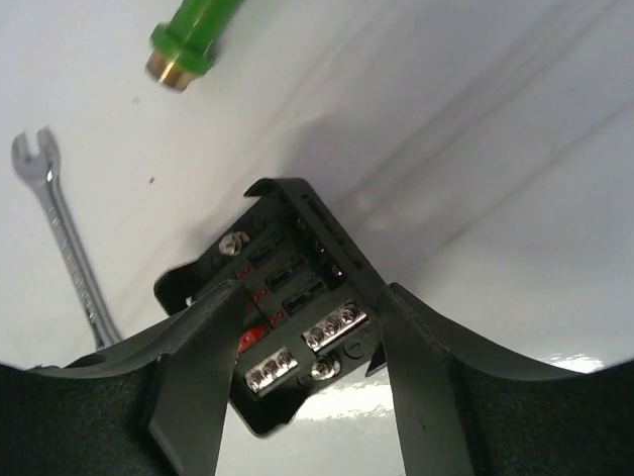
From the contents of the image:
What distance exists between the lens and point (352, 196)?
0.584 ft

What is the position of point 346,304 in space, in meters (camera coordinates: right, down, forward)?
(0.012, 0.026, 0.154)

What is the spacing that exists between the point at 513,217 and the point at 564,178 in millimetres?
23

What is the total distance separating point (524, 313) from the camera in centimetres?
16.0

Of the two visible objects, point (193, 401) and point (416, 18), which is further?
point (416, 18)

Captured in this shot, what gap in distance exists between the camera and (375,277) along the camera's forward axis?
0.164m

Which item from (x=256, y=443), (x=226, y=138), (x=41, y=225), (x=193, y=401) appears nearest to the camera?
(x=193, y=401)

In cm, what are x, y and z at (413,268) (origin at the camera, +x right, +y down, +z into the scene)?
(4.2, 1.3, 17.3)

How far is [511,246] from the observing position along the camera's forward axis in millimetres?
158

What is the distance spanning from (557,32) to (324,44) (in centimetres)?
8.9

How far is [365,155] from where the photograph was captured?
17.3 cm

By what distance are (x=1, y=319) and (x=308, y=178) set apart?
267 mm

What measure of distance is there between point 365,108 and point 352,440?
0.160 m

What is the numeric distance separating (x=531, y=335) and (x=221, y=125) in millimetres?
169

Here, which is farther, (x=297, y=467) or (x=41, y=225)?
(x=41, y=225)

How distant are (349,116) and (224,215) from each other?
0.081m

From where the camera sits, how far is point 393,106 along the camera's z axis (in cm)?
16.5

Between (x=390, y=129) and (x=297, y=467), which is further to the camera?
(x=297, y=467)

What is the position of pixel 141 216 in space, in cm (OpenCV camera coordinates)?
(-9.9, -1.2, 22.4)

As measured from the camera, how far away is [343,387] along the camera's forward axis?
7.67 inches

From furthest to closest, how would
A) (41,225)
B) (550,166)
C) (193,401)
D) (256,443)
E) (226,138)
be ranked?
(41,225) → (256,443) → (226,138) → (550,166) → (193,401)

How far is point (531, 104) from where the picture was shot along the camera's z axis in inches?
5.80

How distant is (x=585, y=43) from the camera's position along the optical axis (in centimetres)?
13.9
